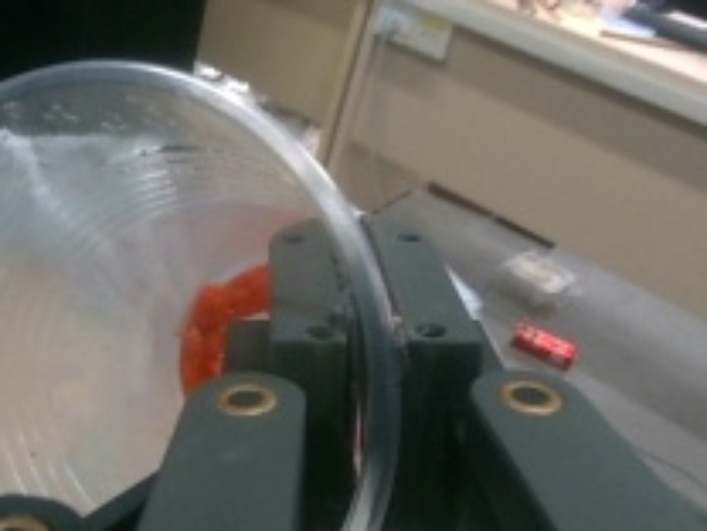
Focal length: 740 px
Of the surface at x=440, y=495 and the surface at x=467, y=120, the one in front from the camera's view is the surface at x=440, y=495.
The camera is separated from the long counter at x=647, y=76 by 4.4 ft.
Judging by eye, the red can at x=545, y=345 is 5.9 ft from the camera.
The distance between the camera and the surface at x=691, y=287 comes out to 4.8 ft.
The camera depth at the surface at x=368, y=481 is 0.3 ft.
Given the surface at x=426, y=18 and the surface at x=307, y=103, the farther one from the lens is the surface at x=307, y=103.
